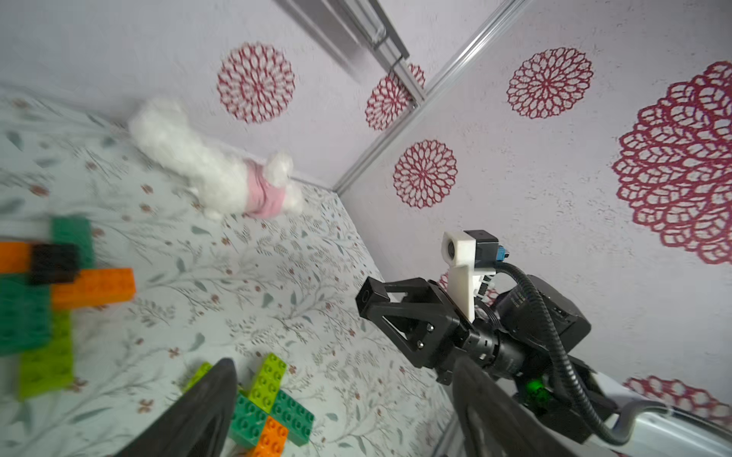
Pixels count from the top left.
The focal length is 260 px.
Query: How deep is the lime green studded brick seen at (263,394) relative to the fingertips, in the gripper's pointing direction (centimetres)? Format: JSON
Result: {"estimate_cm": 13.5}
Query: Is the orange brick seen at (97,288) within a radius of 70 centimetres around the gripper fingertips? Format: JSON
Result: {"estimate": true}
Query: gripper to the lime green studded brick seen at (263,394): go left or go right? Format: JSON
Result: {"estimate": "left"}
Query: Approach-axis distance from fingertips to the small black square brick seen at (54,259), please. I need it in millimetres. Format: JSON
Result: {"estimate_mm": 141}
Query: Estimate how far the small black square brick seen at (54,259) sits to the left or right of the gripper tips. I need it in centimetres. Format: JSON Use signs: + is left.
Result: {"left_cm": 27.9}
